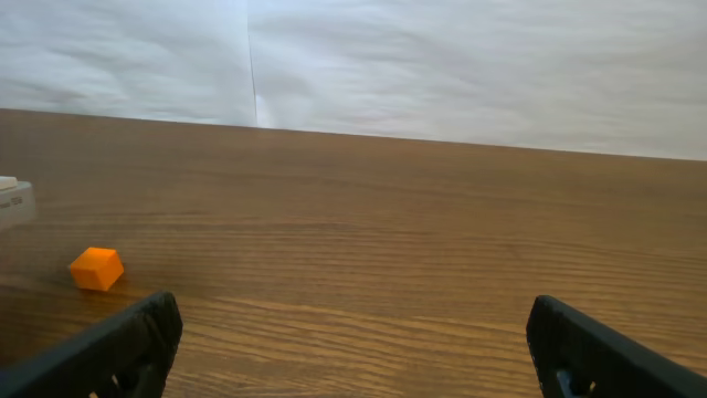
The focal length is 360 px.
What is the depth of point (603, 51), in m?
0.525
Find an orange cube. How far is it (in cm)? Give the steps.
Position in the image: (96, 269)
Edge pixels: (97, 248), (97, 290)
Size in pixels = 290 - 248 = 42 px
Actual size ≈ 3.8 cm
Depth = focal length * actual size / size in pixels = 360 * 3.8 / 42 = 32.6 cm
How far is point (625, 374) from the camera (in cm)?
6.6
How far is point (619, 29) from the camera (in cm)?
50.7
